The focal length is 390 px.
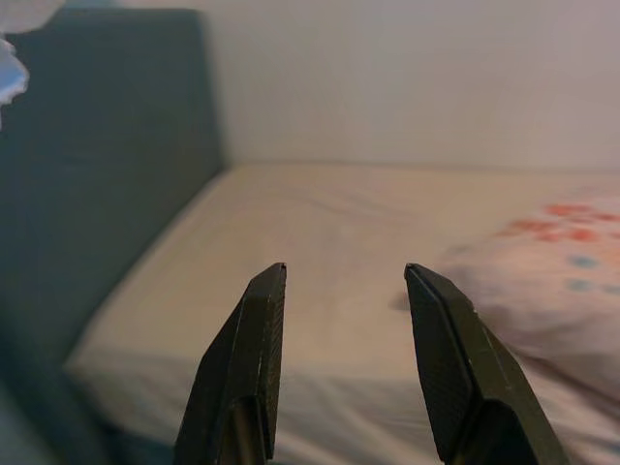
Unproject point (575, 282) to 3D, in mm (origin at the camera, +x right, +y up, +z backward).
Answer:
(358, -74, -526)

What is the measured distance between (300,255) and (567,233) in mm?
477

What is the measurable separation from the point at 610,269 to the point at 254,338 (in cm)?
61.8

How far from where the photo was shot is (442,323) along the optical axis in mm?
82

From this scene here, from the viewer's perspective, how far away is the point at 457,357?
2.93 inches

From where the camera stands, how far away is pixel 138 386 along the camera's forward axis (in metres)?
0.598

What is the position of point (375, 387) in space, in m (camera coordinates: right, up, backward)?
(0.092, -0.223, -0.545)

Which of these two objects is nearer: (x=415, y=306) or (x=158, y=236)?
(x=415, y=306)

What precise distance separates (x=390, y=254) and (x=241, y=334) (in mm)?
767

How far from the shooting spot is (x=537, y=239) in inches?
24.28

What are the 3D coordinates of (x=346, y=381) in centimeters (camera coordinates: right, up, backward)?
(5.2, -21.5, -55.0)

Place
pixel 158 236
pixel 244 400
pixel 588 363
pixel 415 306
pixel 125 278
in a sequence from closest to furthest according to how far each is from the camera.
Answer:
pixel 244 400
pixel 415 306
pixel 588 363
pixel 125 278
pixel 158 236

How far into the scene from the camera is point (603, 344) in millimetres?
472

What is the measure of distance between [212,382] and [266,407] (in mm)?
11

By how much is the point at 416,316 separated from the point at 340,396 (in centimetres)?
50.1

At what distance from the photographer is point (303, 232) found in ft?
2.957

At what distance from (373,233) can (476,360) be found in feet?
2.710

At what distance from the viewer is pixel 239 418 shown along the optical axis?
67 millimetres

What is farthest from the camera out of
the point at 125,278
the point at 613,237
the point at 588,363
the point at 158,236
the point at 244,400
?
the point at 158,236

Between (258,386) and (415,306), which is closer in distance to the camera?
(258,386)

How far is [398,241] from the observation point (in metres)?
0.861

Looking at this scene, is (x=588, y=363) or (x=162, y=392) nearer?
(x=588, y=363)

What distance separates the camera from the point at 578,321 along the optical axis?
49.4 centimetres
